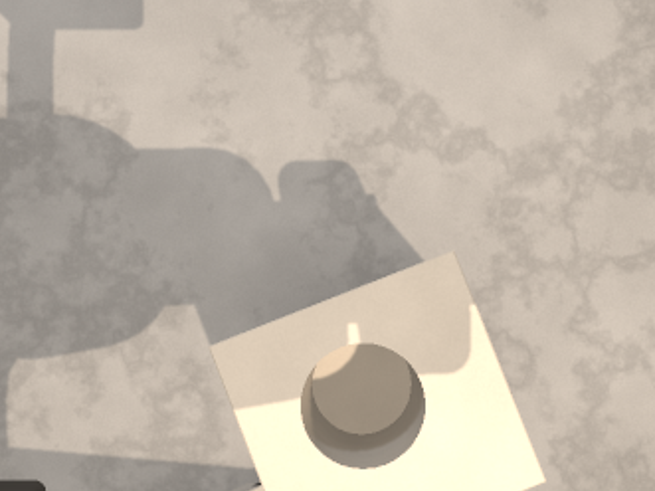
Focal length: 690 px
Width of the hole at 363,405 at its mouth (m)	0.034
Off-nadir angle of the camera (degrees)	5
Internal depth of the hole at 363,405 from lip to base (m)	0.049
